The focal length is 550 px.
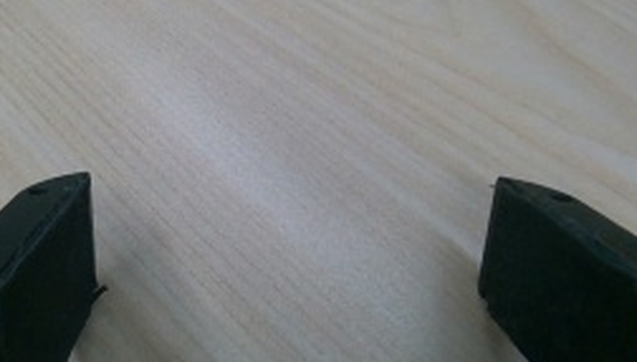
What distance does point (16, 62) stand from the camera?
0.121m

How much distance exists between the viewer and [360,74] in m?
0.132

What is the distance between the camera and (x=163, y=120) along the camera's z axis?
0.119 meters

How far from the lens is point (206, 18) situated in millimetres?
135

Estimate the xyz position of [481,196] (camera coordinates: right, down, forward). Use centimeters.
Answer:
(3.3, 0.3, 12.1)

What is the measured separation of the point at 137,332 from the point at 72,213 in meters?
0.032

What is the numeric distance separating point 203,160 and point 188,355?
4.0 centimetres

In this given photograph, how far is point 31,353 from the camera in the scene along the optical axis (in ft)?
0.208

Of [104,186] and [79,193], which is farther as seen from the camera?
[104,186]

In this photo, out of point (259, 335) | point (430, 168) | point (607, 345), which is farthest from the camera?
point (430, 168)

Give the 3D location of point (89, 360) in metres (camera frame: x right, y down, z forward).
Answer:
(-0.040, 0.032, 0.093)

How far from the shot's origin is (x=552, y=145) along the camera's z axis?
13.0 centimetres

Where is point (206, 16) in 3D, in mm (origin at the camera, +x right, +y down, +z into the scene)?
(-28, -42, 135)

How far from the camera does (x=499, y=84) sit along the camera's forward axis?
0.446 feet

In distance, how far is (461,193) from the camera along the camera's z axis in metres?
0.120

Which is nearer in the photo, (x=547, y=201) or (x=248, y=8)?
(x=547, y=201)

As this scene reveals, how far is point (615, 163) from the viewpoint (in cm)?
12.9

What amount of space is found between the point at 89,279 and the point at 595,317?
72 mm

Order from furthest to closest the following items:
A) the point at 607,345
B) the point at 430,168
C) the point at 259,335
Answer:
the point at 430,168
the point at 259,335
the point at 607,345

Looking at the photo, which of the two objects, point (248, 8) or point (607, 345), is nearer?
point (607, 345)

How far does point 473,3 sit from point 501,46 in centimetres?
1.5

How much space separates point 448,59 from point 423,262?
5.3cm

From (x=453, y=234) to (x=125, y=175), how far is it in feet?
0.223
